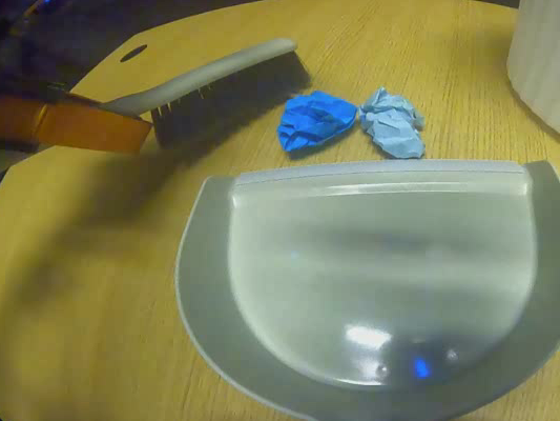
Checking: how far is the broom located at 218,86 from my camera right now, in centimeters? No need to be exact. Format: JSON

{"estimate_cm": 30}

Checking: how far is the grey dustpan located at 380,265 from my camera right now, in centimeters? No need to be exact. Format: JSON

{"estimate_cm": 16}

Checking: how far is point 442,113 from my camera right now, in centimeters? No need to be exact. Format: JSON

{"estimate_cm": 21}

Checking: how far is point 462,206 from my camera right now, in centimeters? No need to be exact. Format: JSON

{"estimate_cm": 15}

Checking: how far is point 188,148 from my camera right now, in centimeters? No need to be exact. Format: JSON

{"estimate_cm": 27}

